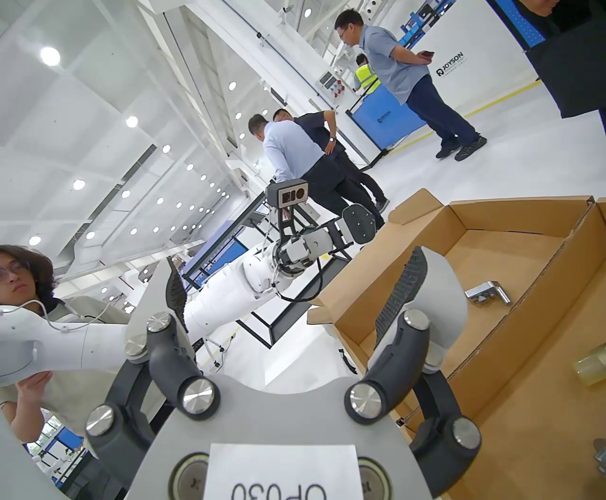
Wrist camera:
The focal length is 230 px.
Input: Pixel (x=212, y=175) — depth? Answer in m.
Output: approx. 5.98 meters
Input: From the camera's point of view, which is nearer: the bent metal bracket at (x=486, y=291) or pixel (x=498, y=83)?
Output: the bent metal bracket at (x=486, y=291)
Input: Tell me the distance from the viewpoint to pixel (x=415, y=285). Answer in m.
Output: approx. 0.09 meters
